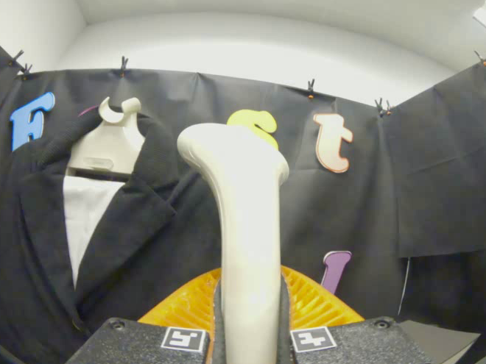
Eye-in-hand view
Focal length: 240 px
range to the steamer located at [245, 234] - 0.116 metres.
range to the spot at [199, 116] - 0.809 metres.
range to the dark jacket located at [123, 227] - 0.236 metres.
